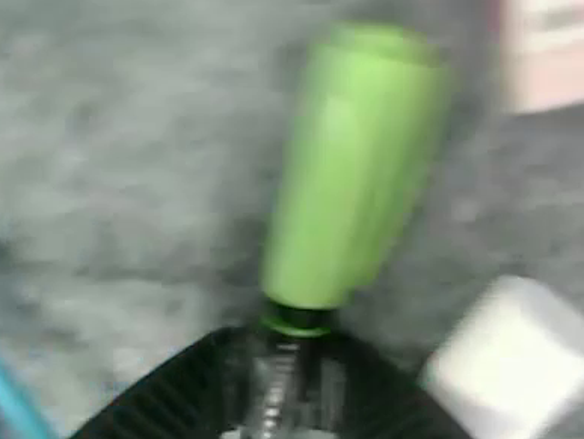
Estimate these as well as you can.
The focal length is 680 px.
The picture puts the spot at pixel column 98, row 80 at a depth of 0.100 meters.
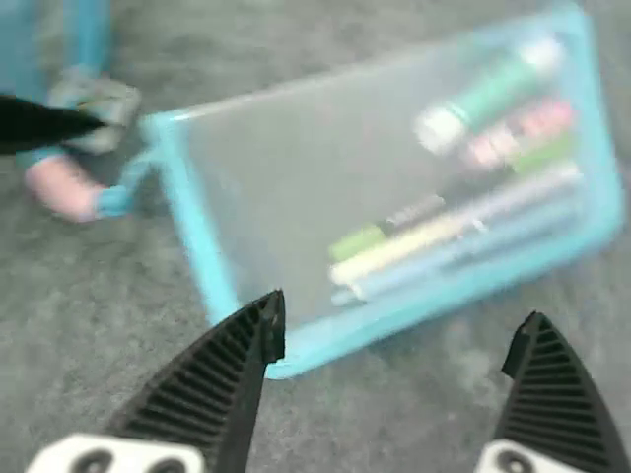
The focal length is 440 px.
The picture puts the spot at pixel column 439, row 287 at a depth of 0.222 meters.
